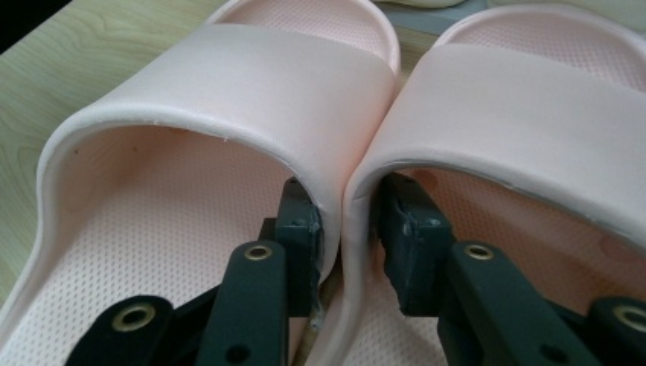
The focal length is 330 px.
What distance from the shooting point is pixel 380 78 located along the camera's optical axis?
14.4 cm

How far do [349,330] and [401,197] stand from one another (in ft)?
0.151

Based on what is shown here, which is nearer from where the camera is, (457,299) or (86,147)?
(457,299)

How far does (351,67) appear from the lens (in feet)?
0.432

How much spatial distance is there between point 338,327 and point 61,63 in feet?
1.055

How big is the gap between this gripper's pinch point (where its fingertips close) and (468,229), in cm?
5.0

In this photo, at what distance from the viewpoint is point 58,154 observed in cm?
9.2

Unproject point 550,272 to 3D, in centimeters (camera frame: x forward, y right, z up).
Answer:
(10.5, 7.3, -2.9)

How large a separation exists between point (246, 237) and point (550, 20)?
15.6cm

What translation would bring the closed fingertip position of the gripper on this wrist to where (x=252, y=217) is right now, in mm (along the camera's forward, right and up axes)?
(48, -43, -10)

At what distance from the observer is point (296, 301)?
7.7cm

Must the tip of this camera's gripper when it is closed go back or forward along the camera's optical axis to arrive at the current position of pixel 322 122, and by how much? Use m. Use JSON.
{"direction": "back", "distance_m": 0.020}

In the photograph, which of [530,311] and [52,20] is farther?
[52,20]

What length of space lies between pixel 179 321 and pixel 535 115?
95 millimetres

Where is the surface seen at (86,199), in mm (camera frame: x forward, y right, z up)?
(119, -85, -6)

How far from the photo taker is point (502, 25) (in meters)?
0.144

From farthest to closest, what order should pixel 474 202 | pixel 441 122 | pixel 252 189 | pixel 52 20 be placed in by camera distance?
pixel 52 20 → pixel 252 189 → pixel 474 202 → pixel 441 122

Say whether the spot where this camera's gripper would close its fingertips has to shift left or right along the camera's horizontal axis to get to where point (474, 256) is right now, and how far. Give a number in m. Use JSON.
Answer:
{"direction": "right", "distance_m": 0.022}

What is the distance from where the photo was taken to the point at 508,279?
6.0 centimetres

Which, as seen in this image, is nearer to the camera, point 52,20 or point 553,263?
point 553,263

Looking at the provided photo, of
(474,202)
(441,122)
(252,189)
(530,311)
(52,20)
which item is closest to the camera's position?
(530,311)

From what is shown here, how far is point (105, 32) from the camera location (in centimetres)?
28.8

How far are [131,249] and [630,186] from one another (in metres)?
0.152

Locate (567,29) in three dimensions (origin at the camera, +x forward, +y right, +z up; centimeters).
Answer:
(12.8, 9.6, 6.0)

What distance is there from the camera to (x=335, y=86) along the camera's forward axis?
0.109 meters

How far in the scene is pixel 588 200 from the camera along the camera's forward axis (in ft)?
0.211

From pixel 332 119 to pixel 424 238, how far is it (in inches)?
1.68
